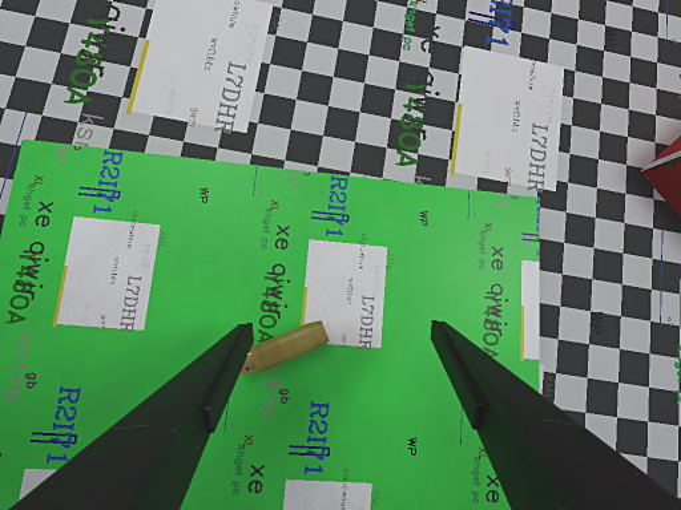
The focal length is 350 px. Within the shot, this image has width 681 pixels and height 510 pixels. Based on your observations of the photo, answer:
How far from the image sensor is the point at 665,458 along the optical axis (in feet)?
0.563

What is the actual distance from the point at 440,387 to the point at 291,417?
0.212ft

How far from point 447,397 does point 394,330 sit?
3.7 cm

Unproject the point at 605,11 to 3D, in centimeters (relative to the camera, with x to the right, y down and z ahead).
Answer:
(15.3, -14.1, 20.4)

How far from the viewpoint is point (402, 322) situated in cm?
15.5

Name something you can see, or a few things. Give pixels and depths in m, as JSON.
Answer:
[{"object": "book", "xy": [279, 262], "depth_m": 0.153}, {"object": "plug", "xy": [285, 348], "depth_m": 0.141}]

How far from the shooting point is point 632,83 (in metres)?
0.199

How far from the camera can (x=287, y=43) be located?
183 millimetres

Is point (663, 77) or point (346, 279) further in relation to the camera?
point (663, 77)

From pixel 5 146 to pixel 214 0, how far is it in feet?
0.402

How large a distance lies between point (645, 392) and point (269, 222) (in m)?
0.202

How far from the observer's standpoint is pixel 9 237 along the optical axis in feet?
0.474

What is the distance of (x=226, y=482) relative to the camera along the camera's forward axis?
0.140 m

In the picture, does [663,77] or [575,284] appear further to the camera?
[663,77]

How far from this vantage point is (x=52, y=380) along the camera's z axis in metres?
0.139

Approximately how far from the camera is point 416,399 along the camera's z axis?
0.151 m

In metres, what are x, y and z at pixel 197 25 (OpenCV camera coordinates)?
(-0.073, -0.117, 0.179)
